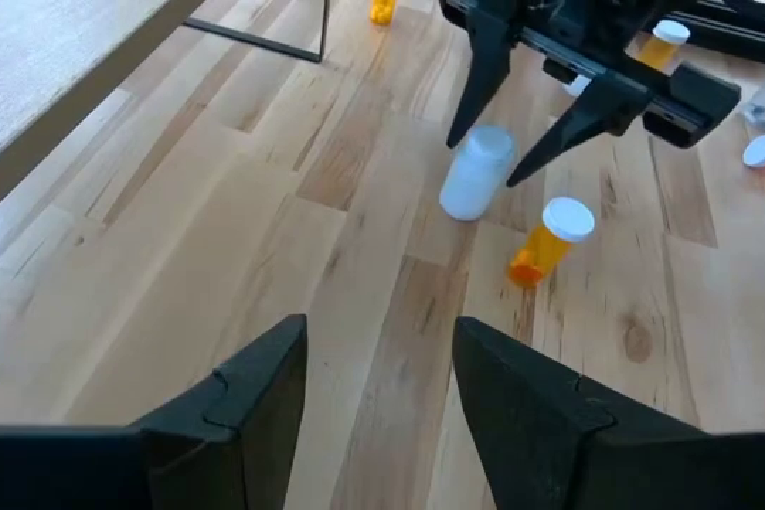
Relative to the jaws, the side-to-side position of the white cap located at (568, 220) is 0.11 m right.
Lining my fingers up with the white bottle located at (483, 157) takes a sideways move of 0.07 m right.
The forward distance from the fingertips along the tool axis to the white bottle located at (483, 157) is 0.19 m.
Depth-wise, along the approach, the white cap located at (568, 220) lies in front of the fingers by 0.14 m.
